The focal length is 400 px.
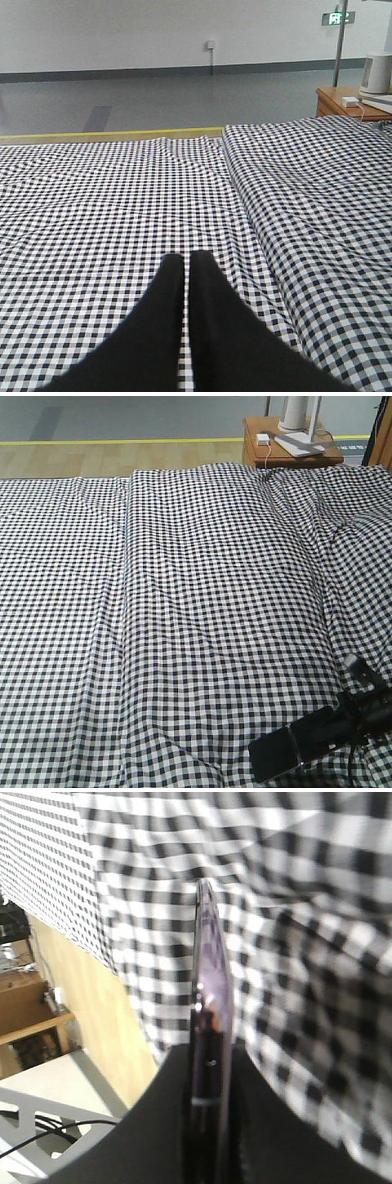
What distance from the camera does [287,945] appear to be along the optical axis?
22.6cm

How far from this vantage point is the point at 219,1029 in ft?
0.329

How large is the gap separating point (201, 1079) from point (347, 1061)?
0.463 feet

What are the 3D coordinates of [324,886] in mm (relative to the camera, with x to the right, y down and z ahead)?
(56, -44, 175)

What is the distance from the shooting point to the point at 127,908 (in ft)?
1.051

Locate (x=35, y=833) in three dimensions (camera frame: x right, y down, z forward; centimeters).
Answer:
(-30.8, -29.6, 78.0)

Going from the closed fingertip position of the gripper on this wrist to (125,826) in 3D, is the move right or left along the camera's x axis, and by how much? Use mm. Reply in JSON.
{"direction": "left", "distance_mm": 55}

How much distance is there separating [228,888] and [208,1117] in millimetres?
195

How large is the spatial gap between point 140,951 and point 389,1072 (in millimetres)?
206

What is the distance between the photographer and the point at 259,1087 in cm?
9.2

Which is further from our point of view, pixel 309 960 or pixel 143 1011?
pixel 143 1011

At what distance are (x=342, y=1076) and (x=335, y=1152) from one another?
0.518 feet

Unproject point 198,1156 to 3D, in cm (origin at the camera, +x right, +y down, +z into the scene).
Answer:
(0.0, 3.5, 8.6)

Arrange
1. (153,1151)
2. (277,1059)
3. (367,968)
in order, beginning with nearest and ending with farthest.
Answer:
(153,1151), (367,968), (277,1059)

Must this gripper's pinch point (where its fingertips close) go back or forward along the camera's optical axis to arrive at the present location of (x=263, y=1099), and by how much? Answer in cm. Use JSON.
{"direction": "back", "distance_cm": 3.4}

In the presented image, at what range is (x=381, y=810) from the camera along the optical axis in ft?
0.424

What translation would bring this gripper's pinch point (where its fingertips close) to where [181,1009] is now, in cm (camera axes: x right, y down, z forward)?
(-1.5, -0.9, 20.2)

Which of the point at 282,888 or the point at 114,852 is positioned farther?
the point at 114,852

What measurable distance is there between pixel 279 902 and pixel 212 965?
0.128 meters

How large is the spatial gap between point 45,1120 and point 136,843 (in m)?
0.468

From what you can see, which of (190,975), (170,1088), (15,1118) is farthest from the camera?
(15,1118)

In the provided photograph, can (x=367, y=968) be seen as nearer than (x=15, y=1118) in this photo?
Yes

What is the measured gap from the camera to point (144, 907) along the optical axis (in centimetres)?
30.9

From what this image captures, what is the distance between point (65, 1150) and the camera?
612mm

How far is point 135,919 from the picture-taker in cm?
31.9

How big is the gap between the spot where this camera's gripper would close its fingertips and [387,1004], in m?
0.103

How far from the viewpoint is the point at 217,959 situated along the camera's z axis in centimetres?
11.0
